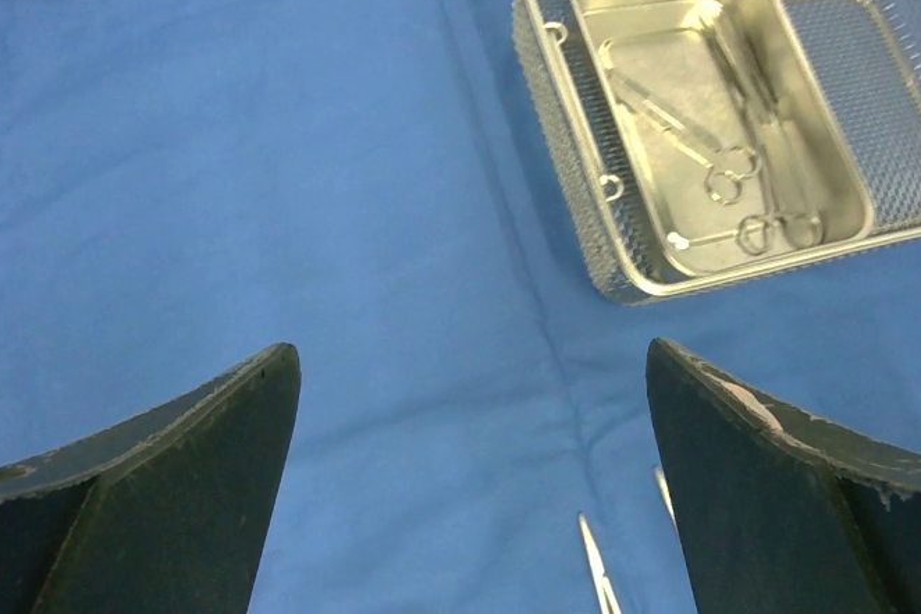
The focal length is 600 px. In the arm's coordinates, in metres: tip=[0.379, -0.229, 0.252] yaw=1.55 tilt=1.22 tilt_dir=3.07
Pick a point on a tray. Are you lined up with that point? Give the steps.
Tray: at (790, 98)
Spot straight below the gripper: (426, 435)
Gap right in the image ≈ 0.263 m
Gap up in the image ≈ 0.240 m
Image right, in the arm's axes = (cos(yaw), sin(yaw)) = (cos(1.55), sin(1.55)) = (0.021, 1.000)
Image up, in the arm's axes = (-sin(yaw), cos(yaw)) = (-1.000, 0.021)
Move = gap right × image right + gap up × image up = 0.263 × (0.021, 1.000) + 0.240 × (-1.000, 0.021) = (-0.234, 0.268) m
Target = tip + move = (0.379, -0.229) + (-0.234, 0.268) = (0.145, 0.039) m
Distance to move = √((-0.234)² + 0.268²) = 0.356 m
Lined up (within 0.02 m)? 0.356 ≥ 0.02, so no
